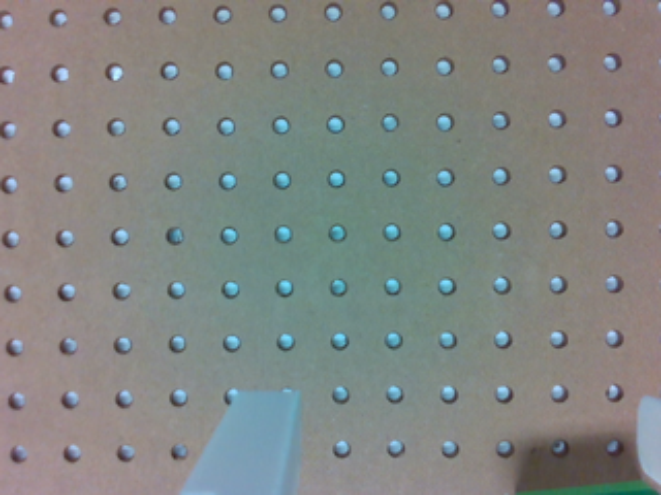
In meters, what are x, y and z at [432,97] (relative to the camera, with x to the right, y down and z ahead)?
(0.046, -0.068, 0.293)

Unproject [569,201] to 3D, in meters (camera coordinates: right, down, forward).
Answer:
(0.109, -0.021, 0.293)

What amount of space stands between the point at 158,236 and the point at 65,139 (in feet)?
0.203

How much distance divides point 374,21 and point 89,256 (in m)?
0.171

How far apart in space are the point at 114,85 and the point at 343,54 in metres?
0.107

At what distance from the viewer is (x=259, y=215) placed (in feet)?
0.970

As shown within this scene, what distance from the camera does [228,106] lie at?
0.966 feet

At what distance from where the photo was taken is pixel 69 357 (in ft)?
0.981

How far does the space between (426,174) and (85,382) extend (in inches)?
7.35

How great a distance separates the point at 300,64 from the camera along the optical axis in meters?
0.293

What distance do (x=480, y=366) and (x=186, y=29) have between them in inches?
8.13

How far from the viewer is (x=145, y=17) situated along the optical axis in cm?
29.4

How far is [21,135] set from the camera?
0.296 meters

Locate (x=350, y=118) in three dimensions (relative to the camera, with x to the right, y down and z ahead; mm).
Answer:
(8, -59, 294)

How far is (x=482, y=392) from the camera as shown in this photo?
0.296 m

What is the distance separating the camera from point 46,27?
11.59 inches

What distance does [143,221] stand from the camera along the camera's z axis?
297mm

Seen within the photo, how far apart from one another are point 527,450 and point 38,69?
28.8 centimetres
